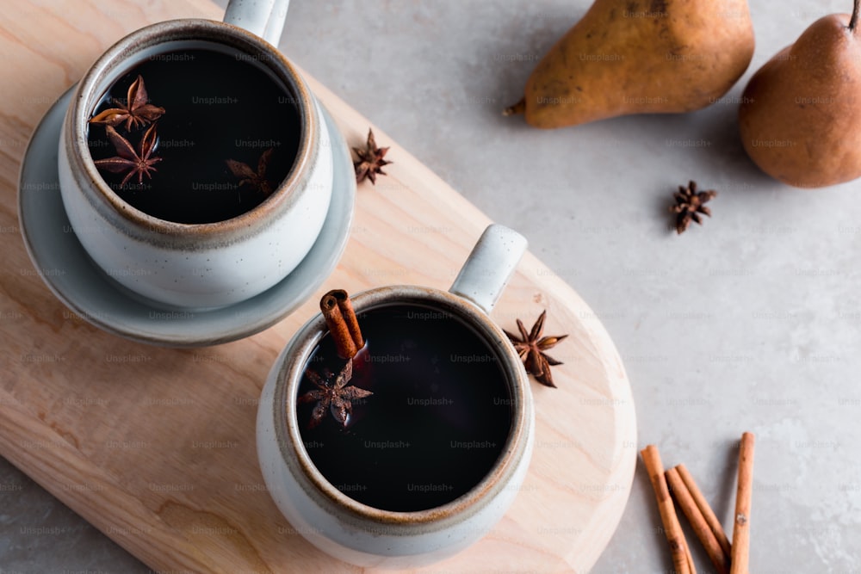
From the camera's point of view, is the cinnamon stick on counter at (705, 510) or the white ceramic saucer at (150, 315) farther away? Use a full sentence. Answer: Ranking the white ceramic saucer at (150, 315) and the cinnamon stick on counter at (705, 510) by depth, the farther comes out as the cinnamon stick on counter.
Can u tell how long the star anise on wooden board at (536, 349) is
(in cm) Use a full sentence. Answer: Tip to tip, the star anise on wooden board at (536, 349) measures about 3.0 centimeters.
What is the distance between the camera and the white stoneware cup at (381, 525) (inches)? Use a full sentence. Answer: The white stoneware cup at (381, 525) has a depth from the camera of 17.0 inches.
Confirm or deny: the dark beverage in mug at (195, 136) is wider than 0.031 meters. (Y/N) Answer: Y
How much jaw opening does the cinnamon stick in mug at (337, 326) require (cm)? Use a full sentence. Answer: For the cinnamon stick in mug at (337, 326), the width is 0.9 centimeters.
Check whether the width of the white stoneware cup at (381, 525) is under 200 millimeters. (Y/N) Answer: Y
